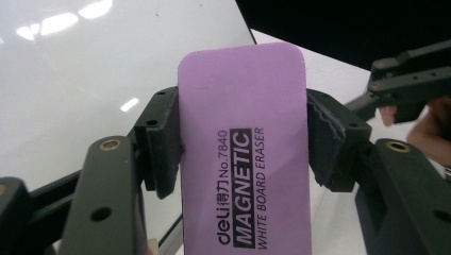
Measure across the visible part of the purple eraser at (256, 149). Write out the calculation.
Real size ≈ 5.2 cm
Edges: (184, 152), (307, 148)
Size in the image = √((307 - 184)² + (152 - 148)²) = 123 px
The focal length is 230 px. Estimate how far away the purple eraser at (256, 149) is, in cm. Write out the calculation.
Depth = focal length · real size / size in the image = 230 · 5.2 / 123 = 9.7 cm
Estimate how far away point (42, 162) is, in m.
0.124
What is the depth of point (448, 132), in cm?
18.8
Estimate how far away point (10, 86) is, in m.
0.119
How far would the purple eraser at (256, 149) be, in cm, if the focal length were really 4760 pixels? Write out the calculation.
Depth = focal length · real size / size in the image = 4760 · 5.2 / 123 = 201.2 cm
